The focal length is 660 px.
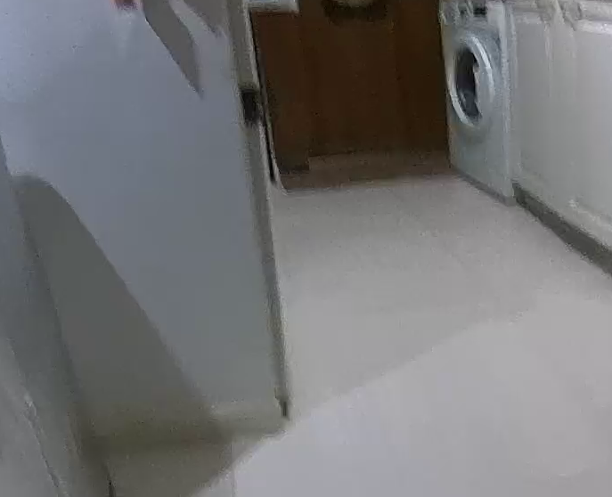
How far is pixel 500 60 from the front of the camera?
2497 millimetres

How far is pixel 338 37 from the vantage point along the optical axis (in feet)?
10.346

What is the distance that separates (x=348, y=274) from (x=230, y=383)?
0.860 meters

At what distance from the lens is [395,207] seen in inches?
108.17

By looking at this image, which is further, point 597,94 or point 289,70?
point 289,70

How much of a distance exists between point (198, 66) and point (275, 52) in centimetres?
210.4

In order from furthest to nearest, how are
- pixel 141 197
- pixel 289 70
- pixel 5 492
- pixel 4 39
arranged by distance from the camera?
pixel 289 70
pixel 141 197
pixel 4 39
pixel 5 492

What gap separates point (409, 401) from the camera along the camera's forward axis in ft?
4.805

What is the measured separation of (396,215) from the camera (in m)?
2.657

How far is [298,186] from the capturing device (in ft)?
10.216

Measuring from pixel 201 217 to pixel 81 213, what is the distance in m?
0.222

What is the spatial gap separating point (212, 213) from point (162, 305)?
0.210 m

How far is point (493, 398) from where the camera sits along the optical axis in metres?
1.441

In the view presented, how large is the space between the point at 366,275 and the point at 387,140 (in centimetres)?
141.7

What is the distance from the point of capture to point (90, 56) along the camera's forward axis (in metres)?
1.079

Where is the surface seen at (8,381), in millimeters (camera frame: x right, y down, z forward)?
(-395, 167, 806)

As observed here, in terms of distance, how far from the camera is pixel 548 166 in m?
2.294

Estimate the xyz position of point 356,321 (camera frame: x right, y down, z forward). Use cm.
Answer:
(14.1, 19.9, 183.3)

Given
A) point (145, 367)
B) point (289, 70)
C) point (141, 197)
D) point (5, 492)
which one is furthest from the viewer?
point (289, 70)

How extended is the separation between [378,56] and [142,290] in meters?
2.330

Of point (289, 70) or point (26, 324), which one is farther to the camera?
point (289, 70)

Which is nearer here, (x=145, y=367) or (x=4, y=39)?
(x=4, y=39)

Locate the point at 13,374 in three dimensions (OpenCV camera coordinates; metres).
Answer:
(-0.398, 0.162, 0.831)
